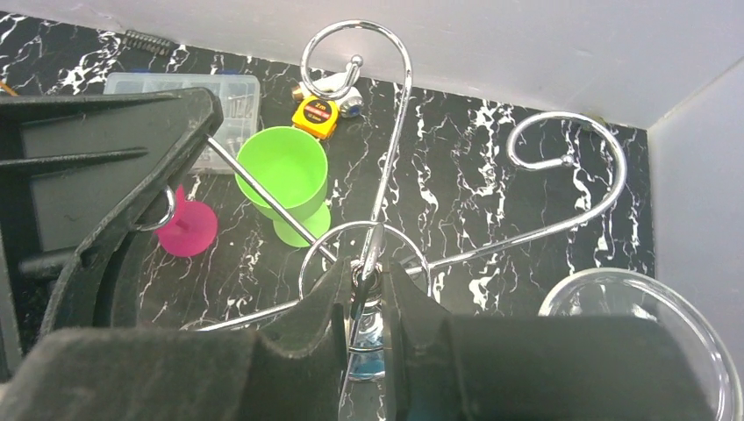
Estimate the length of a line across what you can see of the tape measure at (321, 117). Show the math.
Physical size ≈ 5.8 cm
Endpoints: (299, 106), (335, 124)
Size in the image = √((335 − 299)² + (124 − 106)²) = 40 px
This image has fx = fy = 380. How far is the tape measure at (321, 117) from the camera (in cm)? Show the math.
Distance from the camera = focal length × physical size ÷ size in the image = 380 × 5.8 ÷ 40 = 55.1 cm
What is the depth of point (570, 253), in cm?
51.1
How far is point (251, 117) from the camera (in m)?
0.504
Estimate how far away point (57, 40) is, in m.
0.571
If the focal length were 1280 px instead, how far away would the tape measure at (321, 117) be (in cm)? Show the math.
Distance from the camera = focal length × physical size ÷ size in the image = 1280 × 5.8 ÷ 40 = 185.6 cm
